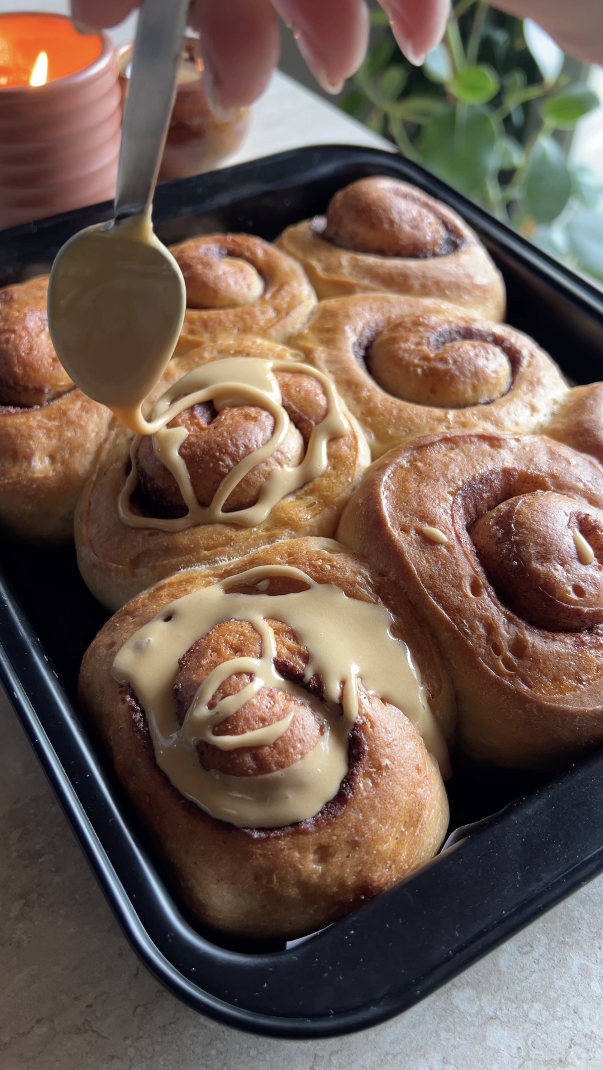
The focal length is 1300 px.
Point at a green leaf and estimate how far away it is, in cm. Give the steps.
Location: (461, 147)
Endpoints: (458, 108), (462, 192)
Apparent span = √((462 − 458)² + (192 − 108)²) = 84 px
Real span ≈ 3.8 cm
Distance = focal length × real span ÷ apparent span = 1300 × 3.8 ÷ 84 = 58.8 cm
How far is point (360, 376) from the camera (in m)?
0.385
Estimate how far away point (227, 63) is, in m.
0.355
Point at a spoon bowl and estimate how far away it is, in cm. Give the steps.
Location: (115, 310)
Endpoints: (112, 408), (117, 224)
Apparent span = √((117 − 112)² + (408 − 224)²) = 184 px
Real span ≈ 4.6 cm
Distance = focal length × real span ÷ apparent span = 1300 × 4.6 ÷ 184 = 32.5 cm
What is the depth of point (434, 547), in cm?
33.0
